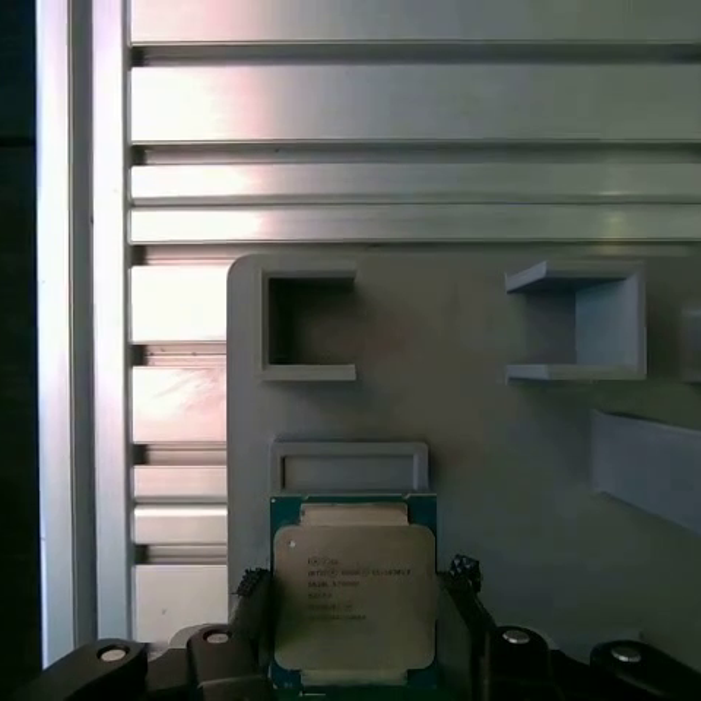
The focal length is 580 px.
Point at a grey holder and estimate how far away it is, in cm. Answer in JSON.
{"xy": [584, 305], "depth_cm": 21.5}
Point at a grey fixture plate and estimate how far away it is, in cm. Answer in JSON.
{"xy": [580, 565], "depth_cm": 22.5}
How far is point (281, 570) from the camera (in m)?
0.155
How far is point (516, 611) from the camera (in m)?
0.225
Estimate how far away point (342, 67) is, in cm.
22.9
